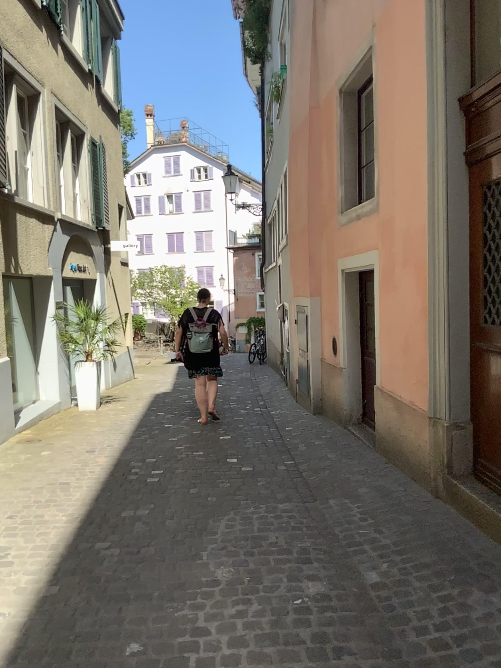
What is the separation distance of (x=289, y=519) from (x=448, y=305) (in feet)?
5.51

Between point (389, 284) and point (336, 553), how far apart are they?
216cm

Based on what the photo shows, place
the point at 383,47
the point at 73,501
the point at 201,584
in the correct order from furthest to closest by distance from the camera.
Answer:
1. the point at 383,47
2. the point at 73,501
3. the point at 201,584

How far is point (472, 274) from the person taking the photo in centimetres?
335

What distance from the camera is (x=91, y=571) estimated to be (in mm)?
2834

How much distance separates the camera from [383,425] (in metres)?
4.58

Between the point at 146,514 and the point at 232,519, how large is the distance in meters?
0.58

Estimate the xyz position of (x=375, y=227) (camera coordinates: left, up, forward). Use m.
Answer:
(-1.04, 0.88, 4.65)

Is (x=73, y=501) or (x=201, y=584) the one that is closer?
(x=201, y=584)

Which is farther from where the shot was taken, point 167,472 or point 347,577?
point 167,472

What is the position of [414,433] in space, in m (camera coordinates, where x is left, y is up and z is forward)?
(-1.15, -0.71, 3.91)

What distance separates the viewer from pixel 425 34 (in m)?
3.39

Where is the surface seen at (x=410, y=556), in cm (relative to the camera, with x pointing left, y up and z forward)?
(-82, -116, 288)

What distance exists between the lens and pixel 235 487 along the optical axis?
4.17 meters

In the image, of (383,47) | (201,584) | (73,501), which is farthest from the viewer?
(383,47)

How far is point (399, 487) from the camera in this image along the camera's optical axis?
12.7ft

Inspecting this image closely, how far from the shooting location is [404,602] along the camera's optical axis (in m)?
2.46

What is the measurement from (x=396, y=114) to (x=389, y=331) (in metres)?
1.63

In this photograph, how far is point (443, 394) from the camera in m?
3.52

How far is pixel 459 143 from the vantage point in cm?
335

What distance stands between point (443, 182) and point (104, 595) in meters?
2.97

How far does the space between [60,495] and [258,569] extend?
1864 millimetres
